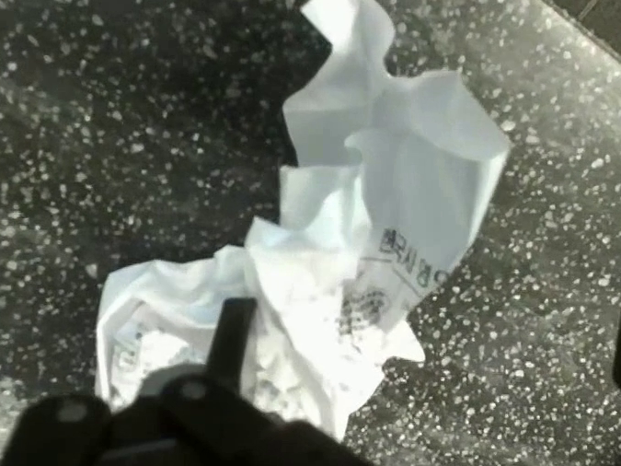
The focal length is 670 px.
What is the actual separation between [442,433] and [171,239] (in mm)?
122

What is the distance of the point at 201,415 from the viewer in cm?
10.8

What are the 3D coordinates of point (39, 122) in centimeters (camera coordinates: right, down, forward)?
(-7.3, -3.0, 18.1)

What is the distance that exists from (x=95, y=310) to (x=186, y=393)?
107 mm

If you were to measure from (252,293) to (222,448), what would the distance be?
63mm

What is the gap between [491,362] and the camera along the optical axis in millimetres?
232

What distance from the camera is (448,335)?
225mm

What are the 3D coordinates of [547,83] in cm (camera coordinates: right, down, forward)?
(6.6, -4.1, 18.7)

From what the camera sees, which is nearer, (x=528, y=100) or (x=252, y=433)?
(x=252, y=433)

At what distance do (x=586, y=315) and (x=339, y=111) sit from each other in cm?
11.9

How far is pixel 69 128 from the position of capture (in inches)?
7.19

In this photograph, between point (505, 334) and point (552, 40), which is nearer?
point (552, 40)

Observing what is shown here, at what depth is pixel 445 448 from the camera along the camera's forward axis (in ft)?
0.819

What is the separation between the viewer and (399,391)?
0.772ft

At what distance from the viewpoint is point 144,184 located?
192 millimetres

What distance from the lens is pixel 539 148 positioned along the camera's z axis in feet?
0.643
